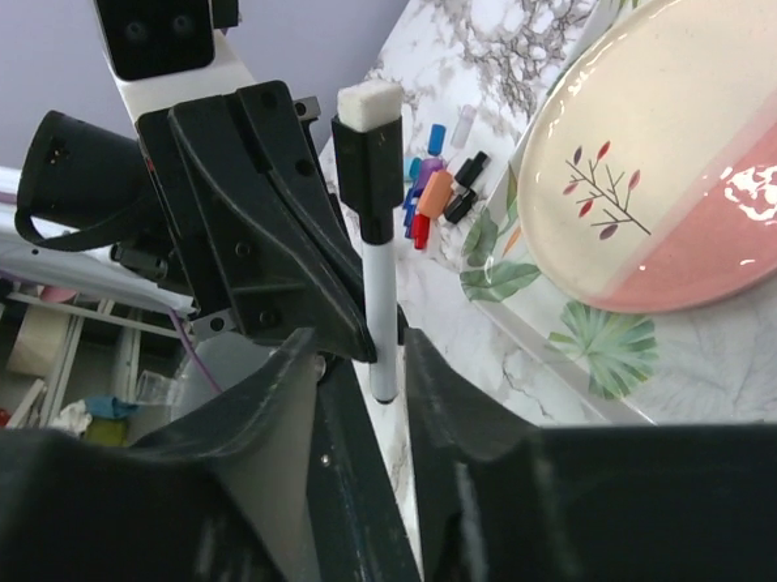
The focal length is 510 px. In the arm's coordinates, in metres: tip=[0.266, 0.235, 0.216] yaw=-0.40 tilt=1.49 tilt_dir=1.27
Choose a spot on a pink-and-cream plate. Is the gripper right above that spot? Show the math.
Pink-and-cream plate: at (665, 178)
Spot straight below the gripper: (376, 344)
Offset right in the image ≈ 0.042 m
Offset up in the image ≈ 0.135 m
Image right, in the arm's axes = (cos(yaw), sin(yaw)) = (cos(-0.40), sin(-0.40)) = (0.921, -0.389)
Image up, in the arm's axes = (-sin(yaw), cos(yaw)) = (0.389, 0.921)
Move = offset right × image right + offset up × image up = 0.042 × (0.921, -0.389) + 0.135 × (0.389, 0.921) = (0.091, 0.108) m
Goal = tip + move = (0.266, 0.235) + (0.091, 0.108) = (0.357, 0.343) m
Length of the move = √(0.091² + 0.108²) = 0.141 m
Lined up (within 0.02 m)? 0.141 ≥ 0.02, so no
